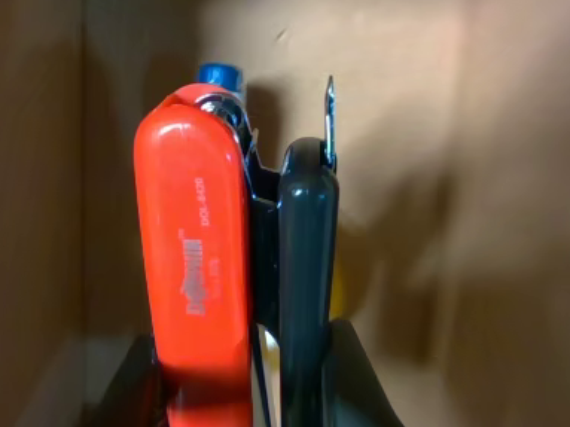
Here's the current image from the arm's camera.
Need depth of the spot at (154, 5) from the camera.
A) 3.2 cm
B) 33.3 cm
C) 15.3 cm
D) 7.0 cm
C
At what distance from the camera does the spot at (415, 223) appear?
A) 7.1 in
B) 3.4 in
A
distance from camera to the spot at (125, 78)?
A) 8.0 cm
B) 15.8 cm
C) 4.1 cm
B
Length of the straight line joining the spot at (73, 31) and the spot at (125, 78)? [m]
0.022 m
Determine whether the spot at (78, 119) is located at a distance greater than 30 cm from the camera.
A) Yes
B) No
B
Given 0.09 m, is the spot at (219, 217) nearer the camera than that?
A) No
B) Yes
B
